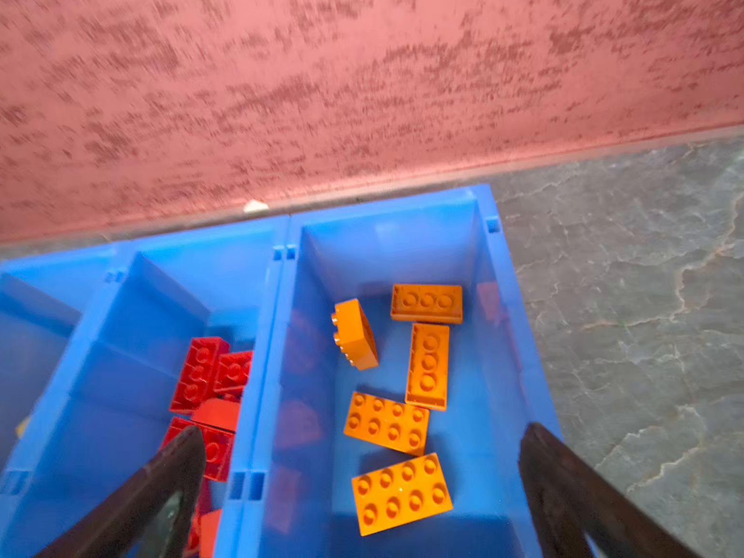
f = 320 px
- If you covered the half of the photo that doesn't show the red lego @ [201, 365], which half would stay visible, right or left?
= left
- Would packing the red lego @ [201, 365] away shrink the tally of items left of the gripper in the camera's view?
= yes
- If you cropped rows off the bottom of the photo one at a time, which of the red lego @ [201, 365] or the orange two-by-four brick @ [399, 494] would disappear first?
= the orange two-by-four brick
